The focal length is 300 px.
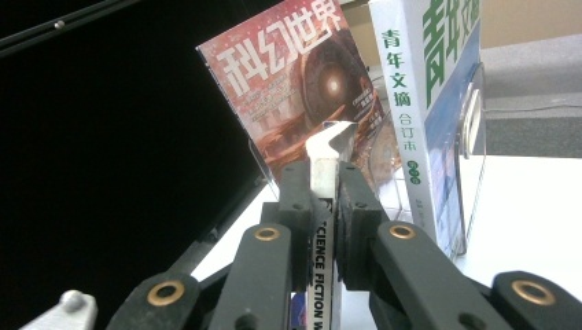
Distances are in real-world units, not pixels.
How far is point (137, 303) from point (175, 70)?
1.188 metres

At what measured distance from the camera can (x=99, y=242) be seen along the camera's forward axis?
37.15 inches

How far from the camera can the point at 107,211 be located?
3.145 ft

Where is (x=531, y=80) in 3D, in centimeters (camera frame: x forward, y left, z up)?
(155.2, -126.6, 44.4)

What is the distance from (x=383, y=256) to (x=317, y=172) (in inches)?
1.26

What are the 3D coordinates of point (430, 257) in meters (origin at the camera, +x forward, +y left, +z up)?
(0.061, -0.029, -0.019)

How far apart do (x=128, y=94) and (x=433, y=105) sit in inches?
40.72

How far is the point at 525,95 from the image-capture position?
1.485 metres

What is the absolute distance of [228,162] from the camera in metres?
1.332

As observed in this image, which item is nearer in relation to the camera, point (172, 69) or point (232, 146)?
point (172, 69)

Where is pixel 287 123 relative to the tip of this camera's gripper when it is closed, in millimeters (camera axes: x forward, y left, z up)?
(200, 12, 50)

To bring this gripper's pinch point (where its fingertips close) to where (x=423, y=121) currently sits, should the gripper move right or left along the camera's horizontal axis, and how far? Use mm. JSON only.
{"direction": "right", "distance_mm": 70}

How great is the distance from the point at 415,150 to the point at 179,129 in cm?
108.4

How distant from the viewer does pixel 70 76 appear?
0.860 m

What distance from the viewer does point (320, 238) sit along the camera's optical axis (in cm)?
9.0

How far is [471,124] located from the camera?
27.9 centimetres

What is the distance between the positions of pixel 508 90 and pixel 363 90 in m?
1.624

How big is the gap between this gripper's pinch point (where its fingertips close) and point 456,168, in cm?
17.9

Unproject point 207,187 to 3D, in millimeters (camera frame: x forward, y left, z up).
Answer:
(1266, 349, -95)

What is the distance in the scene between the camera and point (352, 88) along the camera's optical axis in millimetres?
363

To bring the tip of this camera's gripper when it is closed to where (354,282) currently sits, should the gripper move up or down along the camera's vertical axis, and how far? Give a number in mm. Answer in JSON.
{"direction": "down", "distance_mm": 26}

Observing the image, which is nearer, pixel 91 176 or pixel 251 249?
pixel 251 249

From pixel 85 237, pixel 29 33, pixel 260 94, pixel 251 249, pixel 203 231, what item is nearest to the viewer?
pixel 251 249

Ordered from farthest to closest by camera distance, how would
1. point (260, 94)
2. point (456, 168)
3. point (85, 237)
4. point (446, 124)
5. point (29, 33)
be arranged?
point (85, 237) > point (29, 33) > point (260, 94) > point (456, 168) > point (446, 124)

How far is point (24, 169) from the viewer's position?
792 millimetres

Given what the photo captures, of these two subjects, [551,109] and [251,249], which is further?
[551,109]

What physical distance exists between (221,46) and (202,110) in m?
0.995
